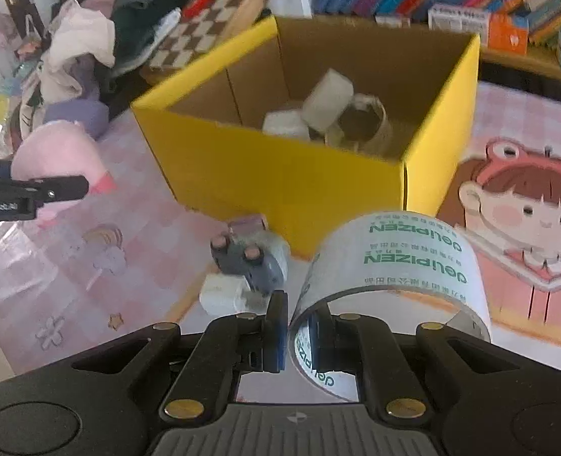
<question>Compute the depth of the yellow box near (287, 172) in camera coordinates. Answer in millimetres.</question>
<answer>232 millimetres</answer>
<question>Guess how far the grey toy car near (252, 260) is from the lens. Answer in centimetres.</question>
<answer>25.9 centimetres</answer>
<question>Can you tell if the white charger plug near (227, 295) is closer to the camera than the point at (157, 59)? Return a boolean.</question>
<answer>true</answer>
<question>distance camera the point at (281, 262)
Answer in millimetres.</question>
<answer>268 millimetres</answer>
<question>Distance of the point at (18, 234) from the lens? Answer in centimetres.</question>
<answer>41.2 centimetres</answer>
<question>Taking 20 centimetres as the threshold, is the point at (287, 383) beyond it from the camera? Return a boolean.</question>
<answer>true</answer>
